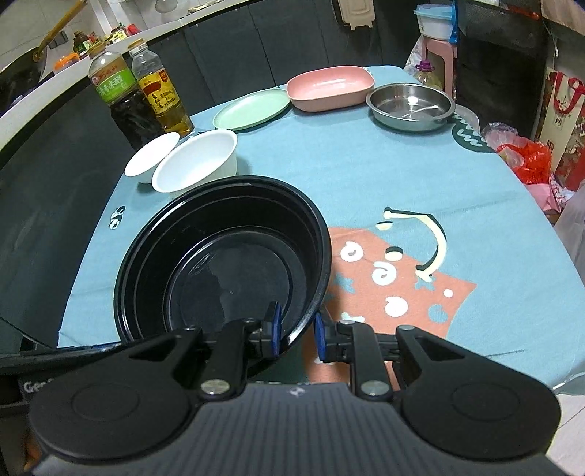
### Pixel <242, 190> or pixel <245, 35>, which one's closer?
pixel <242, 190>

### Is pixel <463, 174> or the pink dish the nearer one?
pixel <463, 174>

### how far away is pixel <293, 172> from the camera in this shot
11.7 inches

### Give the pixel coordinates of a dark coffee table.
I don't see a dark coffee table.

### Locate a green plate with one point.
<252, 110>

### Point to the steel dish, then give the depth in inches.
<410, 106>, 12.8 inches

